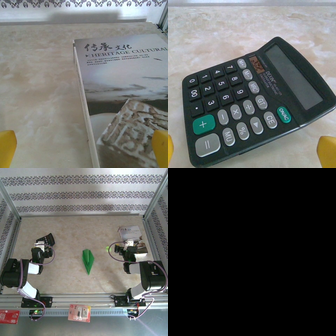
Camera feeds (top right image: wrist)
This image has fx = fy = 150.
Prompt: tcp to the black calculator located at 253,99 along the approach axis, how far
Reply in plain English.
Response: Approximately 6.5 centimetres.

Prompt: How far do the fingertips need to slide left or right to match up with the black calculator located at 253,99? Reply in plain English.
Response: 0.9 centimetres to the right.

